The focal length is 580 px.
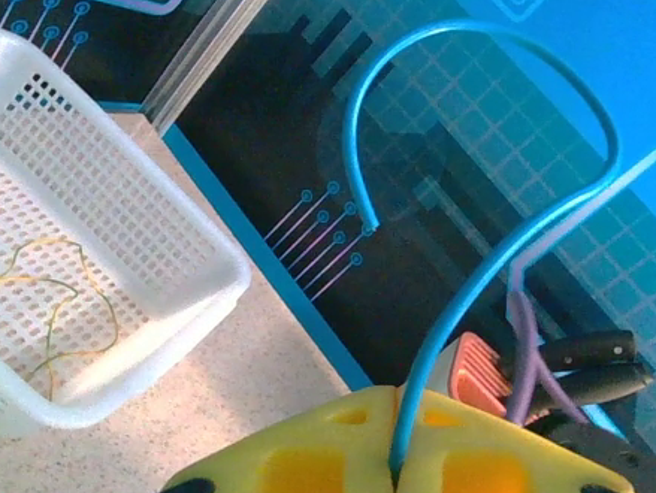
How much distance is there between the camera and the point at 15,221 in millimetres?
572

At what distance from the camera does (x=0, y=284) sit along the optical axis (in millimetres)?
521

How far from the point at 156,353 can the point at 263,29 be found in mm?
505

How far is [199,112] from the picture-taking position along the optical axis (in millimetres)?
868

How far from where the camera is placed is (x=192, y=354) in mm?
615

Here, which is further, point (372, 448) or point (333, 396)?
point (333, 396)

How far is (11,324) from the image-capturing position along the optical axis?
1.653 feet

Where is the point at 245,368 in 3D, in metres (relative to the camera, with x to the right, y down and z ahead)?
(-0.087, 0.131, 0.653)

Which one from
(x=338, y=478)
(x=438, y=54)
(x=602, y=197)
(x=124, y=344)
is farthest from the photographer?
(x=438, y=54)

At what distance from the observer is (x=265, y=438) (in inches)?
2.99

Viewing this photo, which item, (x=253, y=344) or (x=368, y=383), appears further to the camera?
(x=368, y=383)

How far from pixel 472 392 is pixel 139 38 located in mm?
590

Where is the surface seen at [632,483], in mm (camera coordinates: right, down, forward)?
(119, 92, 221)

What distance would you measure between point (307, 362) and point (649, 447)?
1.333 ft

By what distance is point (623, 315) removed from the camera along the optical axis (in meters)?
0.625

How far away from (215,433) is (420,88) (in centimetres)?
44.4

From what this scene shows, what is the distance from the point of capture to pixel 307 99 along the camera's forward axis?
2.541 ft

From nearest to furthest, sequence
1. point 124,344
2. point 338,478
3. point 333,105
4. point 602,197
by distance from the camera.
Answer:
point 338,478 → point 124,344 → point 602,197 → point 333,105

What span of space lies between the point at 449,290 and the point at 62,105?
0.475 metres

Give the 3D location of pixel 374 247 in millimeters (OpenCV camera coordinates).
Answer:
(62, 0, 763)

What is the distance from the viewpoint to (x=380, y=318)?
30.52 inches

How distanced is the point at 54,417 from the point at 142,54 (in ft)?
1.806
